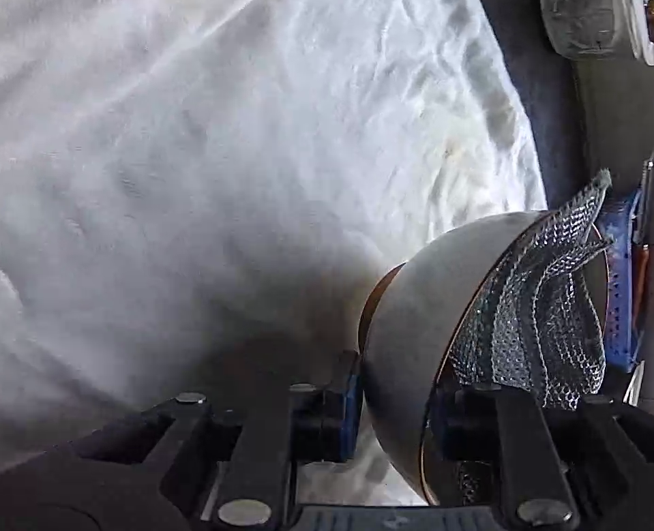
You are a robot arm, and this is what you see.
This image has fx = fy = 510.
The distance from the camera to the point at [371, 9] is 17.9 centimeters.
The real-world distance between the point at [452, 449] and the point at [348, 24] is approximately 14.5 centimeters.
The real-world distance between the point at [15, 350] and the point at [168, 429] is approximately 4.7 centimeters.
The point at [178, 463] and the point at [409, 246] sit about 15.2 centimeters from each other.
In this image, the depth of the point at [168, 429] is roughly 8.4 centimeters.
